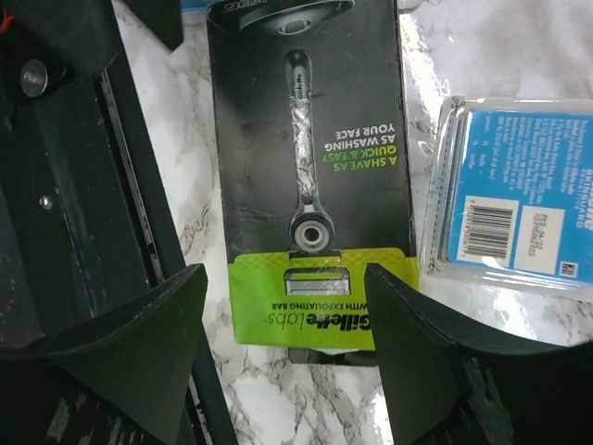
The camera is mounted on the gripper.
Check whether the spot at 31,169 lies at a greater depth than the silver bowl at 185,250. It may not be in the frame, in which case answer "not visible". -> not visible
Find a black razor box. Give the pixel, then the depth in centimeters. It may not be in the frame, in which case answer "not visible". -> 310,139, 17.8 centimetres
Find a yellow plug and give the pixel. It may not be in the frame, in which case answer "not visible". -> not visible
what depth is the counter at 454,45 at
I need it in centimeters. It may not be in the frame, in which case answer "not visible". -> Depth: 20.4 centimetres.
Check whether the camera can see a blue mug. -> no
